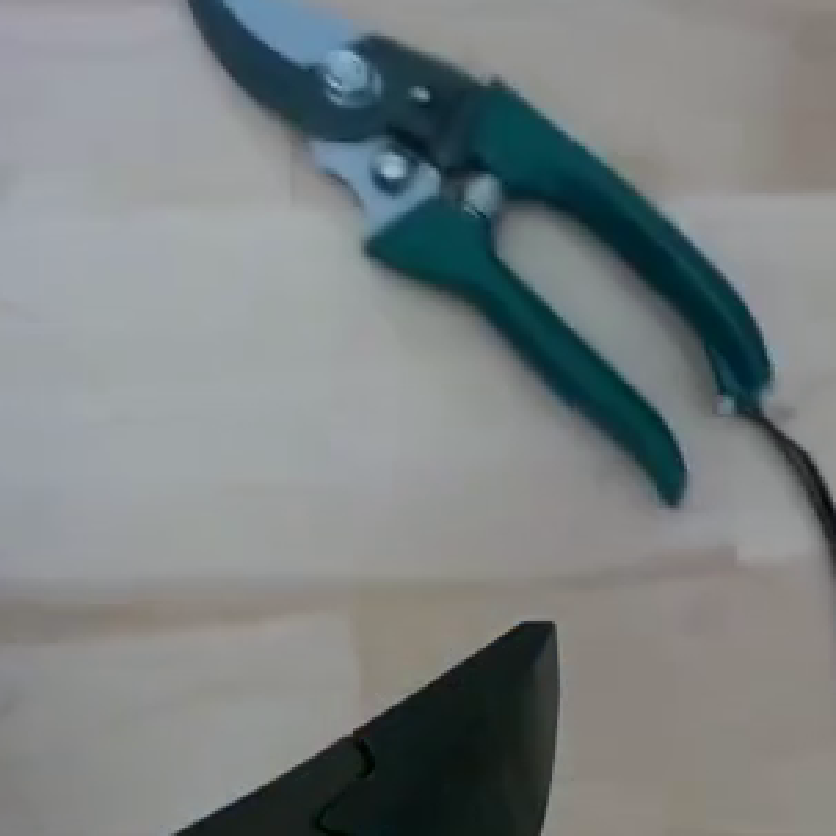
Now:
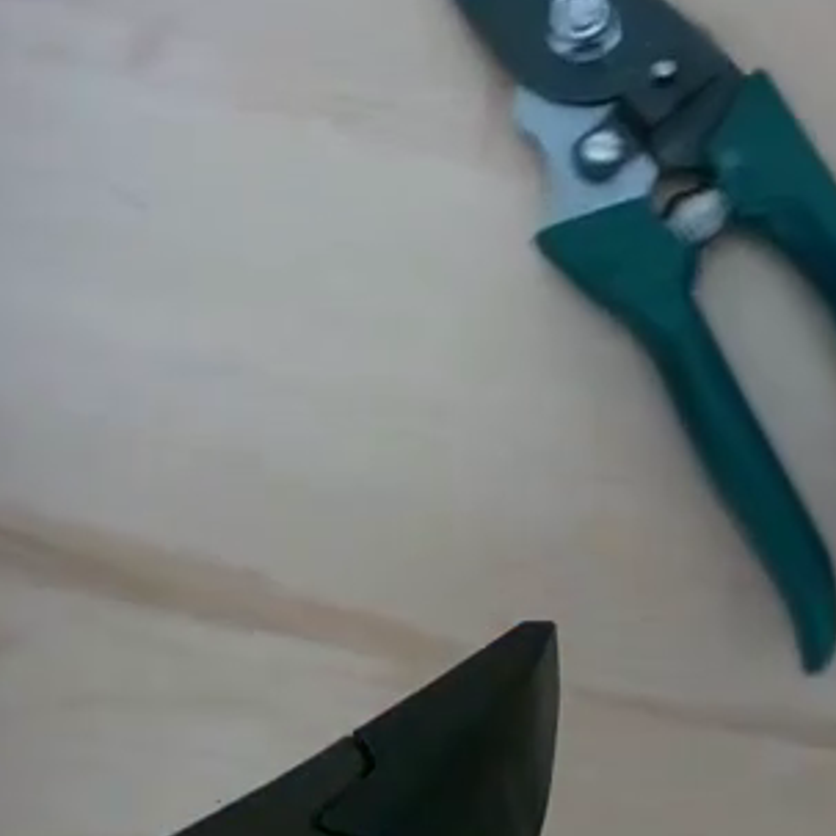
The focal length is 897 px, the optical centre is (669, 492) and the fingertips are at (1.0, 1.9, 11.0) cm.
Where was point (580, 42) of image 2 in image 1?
[353, 94]
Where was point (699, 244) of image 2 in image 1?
[491, 216]
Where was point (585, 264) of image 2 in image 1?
[409, 258]
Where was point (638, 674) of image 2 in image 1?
[538, 557]
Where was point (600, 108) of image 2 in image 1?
[378, 137]
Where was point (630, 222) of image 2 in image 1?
[433, 215]
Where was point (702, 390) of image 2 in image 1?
[525, 321]
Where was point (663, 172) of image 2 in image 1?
[444, 171]
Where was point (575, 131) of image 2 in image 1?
[365, 159]
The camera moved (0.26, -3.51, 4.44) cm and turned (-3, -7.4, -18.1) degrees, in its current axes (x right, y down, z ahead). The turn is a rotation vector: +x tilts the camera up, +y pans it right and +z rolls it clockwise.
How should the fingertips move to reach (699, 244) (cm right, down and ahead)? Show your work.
Match in image 1: (491, 216)
Lens distortion: small
Corrected for the turn = (491, 216) rotated by (3, 7.4, 18.1) degrees = (707, 144)
Disparity in y = 144 - 244 = -100 px
Pixels from centre = 144 - 492 = -348 px
Depth = (focal length · move down - pixels from centre · move ahead) / disparity = (897 · (-3.51) - (-348) · 4.44) / (-100) = (-3148.47 - (-1545.12)) / (-100) = -1603.35 / (-100) = 16.0 cm
Right of the camera = (x - centre x) · depth / focal length = (699 - 669) · 16.0 / 897 = 0.5 cm
Down from the camera = (y - centre y) · depth / focal length = (244 - 492) · 16.0 / 897 = -4.4 cm
Offset = (right, down, depth) - fingertips = (0.5, -4.4, 16.0) - (1.0, 1.9, 11.0) = (-0.5, -6.3, 5.0) cm
Between the fingers? no
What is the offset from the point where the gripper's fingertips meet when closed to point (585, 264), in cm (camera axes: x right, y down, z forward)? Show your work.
Match in image 1: (409, 258)
Lens distortion: small
Corrected for the turn = (409, 258) rotated by (3, 7.4, 18.1) degrees = (617, 163)
Disparity in y = 163 - 264 = -101 px
Pixels from centre = 163 - 492 = -329 px
Depth = (focal length · move down - pixels from centre · move ahead) / disparity = (897 · (-3.51) - (-329) · 4.44) / (-101) = (-3148.47 - (-1460.76)) / (-101) = -1687.71 / (-101) = 16.7 cm
Right of the camera = (x - centre x) · depth / focal length = (585 - 669) · 16.7 / 897 = -1.6 cm
Down from the camera = (y - centre y) · depth / focal length = (264 - 492) · 16.7 / 897 = -4.2 cm
Offset = (right, down, depth) - fingertips = (-1.6, -4.2, 16.7) - (1.0, 1.9, 11.0) = (-2.6, -6.1, 5.7) cm
Between the fingers? no
